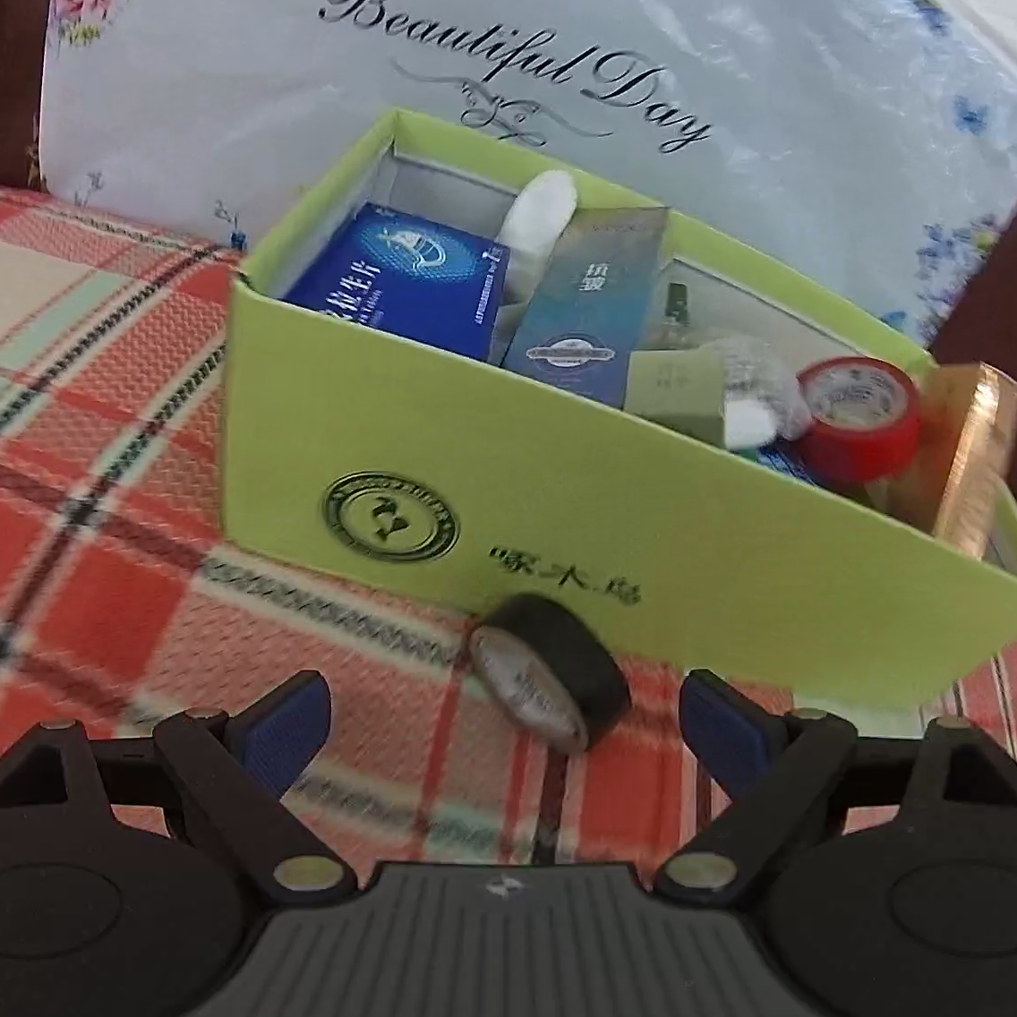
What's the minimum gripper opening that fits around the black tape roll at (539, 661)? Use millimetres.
Roughly 44 millimetres.
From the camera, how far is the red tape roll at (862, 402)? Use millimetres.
It's 194 millimetres away.
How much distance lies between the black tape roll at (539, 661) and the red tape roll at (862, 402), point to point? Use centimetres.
I get 13.5 centimetres.
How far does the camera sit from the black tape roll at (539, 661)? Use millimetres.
Looks like 165 millimetres.
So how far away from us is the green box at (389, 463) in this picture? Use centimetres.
I'd estimate 15.3 centimetres.
